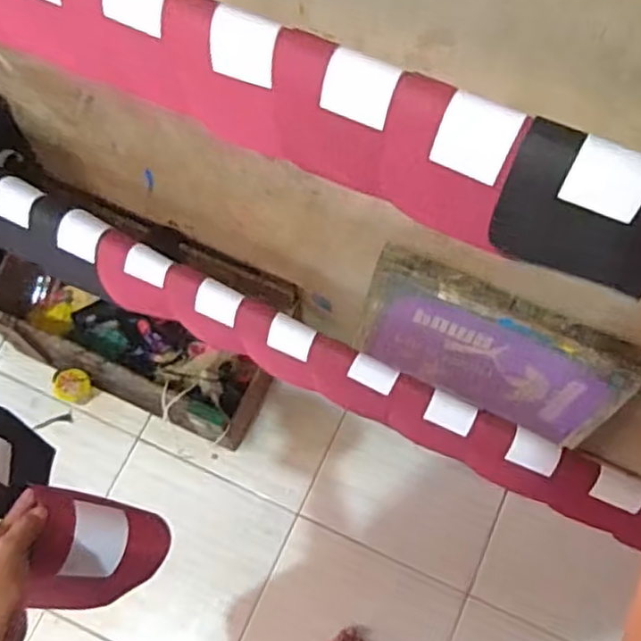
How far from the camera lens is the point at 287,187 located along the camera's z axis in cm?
109.4

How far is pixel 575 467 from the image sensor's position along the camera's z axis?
69.6 centimetres

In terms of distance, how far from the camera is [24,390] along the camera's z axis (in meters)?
1.561

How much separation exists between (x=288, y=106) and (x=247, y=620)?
1169 millimetres

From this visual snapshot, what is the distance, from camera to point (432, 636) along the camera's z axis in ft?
4.544

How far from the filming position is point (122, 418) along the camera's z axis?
61.93 inches

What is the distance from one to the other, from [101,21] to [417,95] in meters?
0.266

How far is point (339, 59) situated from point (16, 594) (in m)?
0.450

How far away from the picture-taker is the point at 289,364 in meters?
0.777

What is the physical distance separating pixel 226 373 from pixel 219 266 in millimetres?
229

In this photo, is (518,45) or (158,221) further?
(158,221)

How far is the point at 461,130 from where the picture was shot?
478 millimetres

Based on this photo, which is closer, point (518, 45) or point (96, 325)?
point (518, 45)

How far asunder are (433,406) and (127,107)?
730mm

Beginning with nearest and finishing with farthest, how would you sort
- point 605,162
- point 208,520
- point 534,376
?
point 605,162, point 534,376, point 208,520

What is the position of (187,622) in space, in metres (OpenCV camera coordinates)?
(-0.281, 0.641, 1.371)

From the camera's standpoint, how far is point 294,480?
1.486m

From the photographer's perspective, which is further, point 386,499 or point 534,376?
point 386,499

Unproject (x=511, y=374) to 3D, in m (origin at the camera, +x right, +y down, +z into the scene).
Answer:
(0.331, 0.097, 1.169)

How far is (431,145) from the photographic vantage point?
0.494 metres

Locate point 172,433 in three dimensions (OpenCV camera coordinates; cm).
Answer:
(-33.6, 25.9, 150.2)

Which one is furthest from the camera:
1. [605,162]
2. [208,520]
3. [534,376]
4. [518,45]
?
[208,520]

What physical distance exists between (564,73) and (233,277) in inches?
34.69
